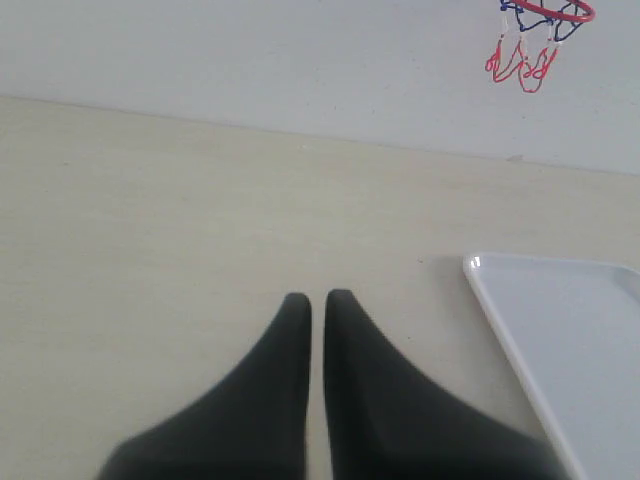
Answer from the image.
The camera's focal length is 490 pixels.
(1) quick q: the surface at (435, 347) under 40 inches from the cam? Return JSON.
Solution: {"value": true}
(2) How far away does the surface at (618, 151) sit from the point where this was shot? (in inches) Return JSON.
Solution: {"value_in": 28.7}
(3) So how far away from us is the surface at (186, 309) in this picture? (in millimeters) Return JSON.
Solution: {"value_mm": 376}
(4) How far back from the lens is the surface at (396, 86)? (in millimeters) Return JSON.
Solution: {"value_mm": 655}
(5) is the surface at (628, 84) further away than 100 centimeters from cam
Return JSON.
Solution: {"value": false}
